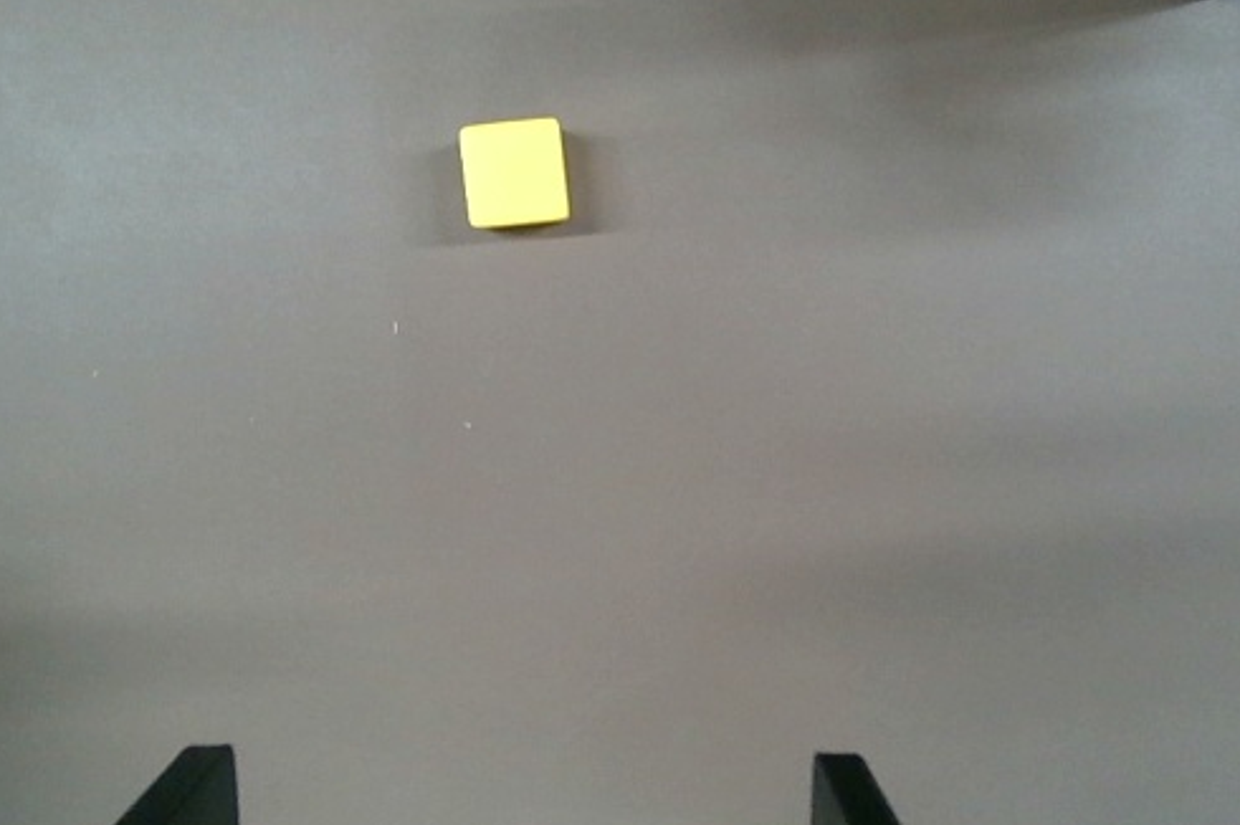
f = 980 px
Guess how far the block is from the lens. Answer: 48.7 cm
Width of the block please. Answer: 5.0 cm
